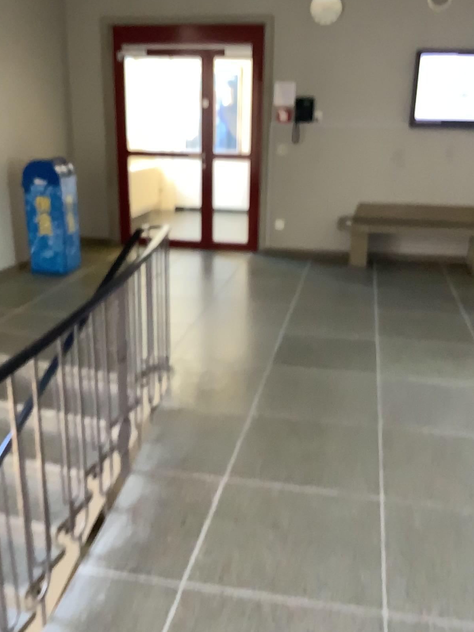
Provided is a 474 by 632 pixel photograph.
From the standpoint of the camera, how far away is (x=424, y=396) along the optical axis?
12.2 ft

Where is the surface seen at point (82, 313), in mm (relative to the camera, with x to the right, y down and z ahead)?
(-570, -9, 2370)

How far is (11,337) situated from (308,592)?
3005 mm

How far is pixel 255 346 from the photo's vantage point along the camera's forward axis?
14.6 feet

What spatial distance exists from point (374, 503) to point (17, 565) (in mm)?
1707

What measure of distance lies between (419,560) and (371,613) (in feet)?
1.17

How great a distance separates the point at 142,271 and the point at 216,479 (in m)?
1.30

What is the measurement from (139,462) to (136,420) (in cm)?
58

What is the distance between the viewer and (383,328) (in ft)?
15.6

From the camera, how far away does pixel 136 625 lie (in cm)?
205

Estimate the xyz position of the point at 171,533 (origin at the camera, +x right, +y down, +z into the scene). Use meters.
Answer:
(-0.25, 0.85, 2.51)

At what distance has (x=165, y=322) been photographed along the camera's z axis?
383 cm

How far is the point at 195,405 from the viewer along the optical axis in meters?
3.63

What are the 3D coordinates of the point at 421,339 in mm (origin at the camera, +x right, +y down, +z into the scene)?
(1309, 172, 4550)

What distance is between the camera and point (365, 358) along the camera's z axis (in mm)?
4261

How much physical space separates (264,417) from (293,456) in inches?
16.9

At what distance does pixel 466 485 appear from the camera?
2.84 metres

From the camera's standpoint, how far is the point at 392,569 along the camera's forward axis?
233 centimetres
